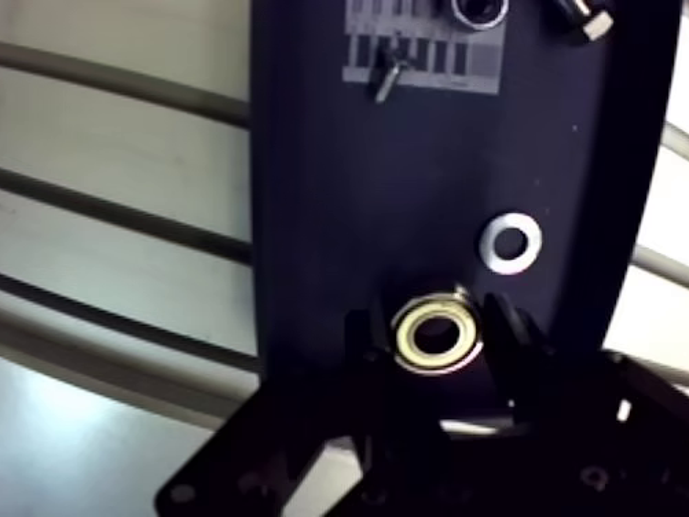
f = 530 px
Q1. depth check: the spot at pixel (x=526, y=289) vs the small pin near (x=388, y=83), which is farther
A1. The spot at pixel (x=526, y=289) is the farther one.

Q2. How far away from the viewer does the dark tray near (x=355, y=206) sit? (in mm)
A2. Somewhere near 179 mm.

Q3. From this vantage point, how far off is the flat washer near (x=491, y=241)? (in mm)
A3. I'd estimate 182 mm.

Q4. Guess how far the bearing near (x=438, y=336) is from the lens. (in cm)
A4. 17.8 cm.

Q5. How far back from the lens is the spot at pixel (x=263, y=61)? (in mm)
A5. 134 mm.

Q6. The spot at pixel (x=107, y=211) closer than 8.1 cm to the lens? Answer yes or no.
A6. No

